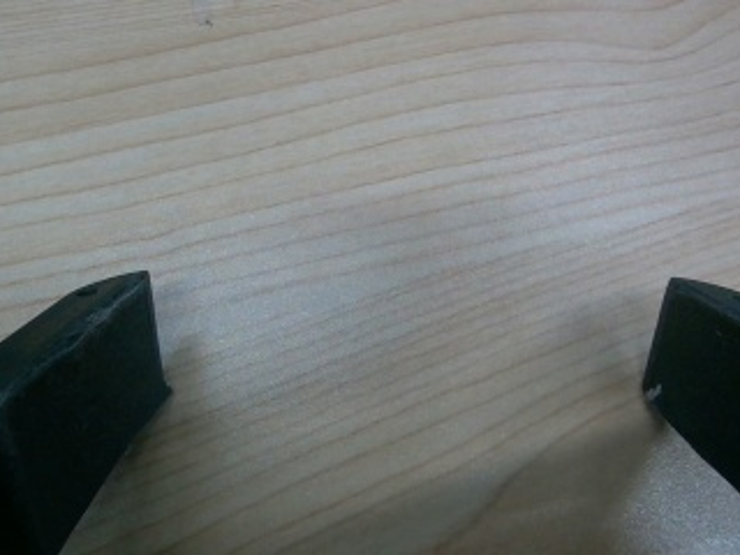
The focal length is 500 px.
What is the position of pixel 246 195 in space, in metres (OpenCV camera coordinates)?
(-0.035, -0.023, 0.140)

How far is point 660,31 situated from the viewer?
17.3cm

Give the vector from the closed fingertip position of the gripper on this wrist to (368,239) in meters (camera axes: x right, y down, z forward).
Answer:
(-0.007, -0.018, 0.023)

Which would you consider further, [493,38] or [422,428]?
[493,38]

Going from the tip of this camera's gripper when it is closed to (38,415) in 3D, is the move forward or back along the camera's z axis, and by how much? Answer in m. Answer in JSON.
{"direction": "back", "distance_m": 0.054}

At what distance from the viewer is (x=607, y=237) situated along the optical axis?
14.1 centimetres

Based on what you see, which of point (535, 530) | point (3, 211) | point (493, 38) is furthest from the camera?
point (493, 38)

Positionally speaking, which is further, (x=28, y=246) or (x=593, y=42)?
(x=593, y=42)

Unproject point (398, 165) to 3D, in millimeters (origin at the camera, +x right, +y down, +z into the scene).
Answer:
(8, -33, 146)

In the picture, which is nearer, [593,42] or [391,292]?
[391,292]

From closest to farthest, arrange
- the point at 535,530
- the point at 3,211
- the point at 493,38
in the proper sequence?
1. the point at 535,530
2. the point at 3,211
3. the point at 493,38

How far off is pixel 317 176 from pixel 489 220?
50 mm

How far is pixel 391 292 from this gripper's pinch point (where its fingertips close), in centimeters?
1.8

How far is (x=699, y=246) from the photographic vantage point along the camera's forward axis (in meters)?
0.142

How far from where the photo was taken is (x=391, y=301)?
130mm

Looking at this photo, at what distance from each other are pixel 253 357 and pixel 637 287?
10.3 cm

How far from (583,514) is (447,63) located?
134 mm

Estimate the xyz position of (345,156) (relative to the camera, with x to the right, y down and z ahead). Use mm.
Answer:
(-7, -35, 147)

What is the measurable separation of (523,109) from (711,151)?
5.8 cm

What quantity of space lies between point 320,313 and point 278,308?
11mm

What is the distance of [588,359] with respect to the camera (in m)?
0.128

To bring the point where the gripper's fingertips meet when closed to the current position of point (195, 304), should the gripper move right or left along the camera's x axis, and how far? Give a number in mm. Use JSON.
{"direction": "left", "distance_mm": 51}

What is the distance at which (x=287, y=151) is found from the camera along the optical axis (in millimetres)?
146

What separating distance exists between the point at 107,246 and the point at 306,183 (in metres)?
0.056

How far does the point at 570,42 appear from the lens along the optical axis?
0.168 metres

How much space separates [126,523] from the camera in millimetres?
88

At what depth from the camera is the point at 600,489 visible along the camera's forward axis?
4.48 inches
